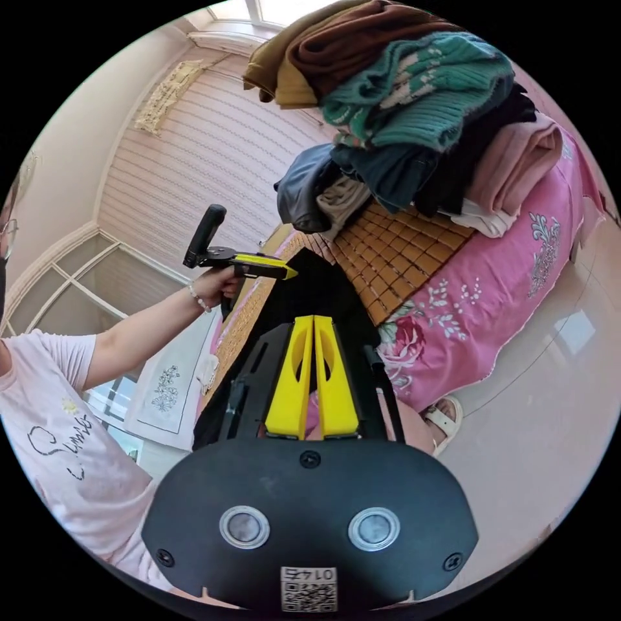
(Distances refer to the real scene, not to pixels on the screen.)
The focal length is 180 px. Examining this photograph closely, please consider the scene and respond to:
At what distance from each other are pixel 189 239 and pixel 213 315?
1.02m

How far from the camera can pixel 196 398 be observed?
1.29 metres

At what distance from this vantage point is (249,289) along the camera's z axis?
1350 mm

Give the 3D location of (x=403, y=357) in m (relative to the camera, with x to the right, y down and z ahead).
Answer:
(0.125, 0.055, 0.225)

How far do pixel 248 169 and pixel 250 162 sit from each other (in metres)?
0.08

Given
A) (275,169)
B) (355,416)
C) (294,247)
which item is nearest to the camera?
(355,416)

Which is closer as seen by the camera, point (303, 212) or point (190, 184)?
point (303, 212)

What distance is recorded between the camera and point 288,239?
1.06 m

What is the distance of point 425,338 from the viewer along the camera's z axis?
20.8 cm

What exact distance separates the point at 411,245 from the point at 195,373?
1.81m

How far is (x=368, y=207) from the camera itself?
42.6 cm

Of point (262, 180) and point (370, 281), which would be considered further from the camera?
point (262, 180)

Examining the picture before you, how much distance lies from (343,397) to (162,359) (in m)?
1.88

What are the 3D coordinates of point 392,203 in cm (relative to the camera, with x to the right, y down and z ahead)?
(9.6, -13.4, 17.7)

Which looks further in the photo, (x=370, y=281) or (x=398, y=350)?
(x=370, y=281)

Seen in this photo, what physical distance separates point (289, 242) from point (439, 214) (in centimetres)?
88.3

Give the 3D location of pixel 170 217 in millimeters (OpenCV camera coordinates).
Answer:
(-1696, -1196, 1597)

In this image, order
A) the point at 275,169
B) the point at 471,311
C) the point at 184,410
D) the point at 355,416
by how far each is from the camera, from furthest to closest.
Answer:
the point at 275,169 → the point at 184,410 → the point at 471,311 → the point at 355,416

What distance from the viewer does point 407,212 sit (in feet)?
0.97

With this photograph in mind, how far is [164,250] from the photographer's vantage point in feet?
6.00

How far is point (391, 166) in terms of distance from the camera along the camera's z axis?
0.14 m

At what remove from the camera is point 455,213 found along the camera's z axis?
0.18 meters

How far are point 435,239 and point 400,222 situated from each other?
10.6 cm
